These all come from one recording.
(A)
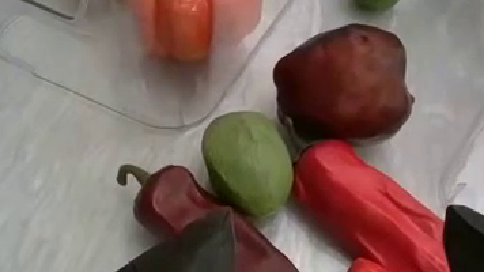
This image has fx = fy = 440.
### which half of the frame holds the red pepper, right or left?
Right.

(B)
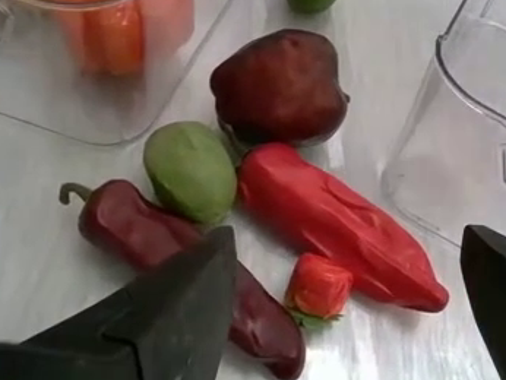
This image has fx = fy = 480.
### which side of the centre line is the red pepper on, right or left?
Right.

